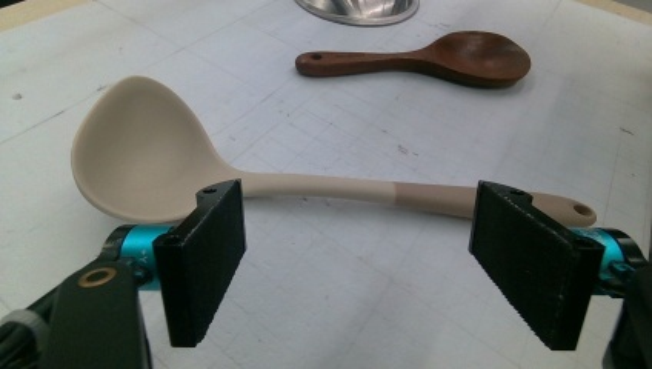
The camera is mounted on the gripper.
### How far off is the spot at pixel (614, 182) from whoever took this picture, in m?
0.241 m or so.

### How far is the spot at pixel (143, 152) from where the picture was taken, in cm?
The depth is 18.8 cm.

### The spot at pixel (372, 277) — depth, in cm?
About 18.3 cm.

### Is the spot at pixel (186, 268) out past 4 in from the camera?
no

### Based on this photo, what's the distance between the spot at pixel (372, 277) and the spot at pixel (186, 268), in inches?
Estimated: 5.1 in.

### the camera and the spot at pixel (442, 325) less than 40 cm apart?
yes

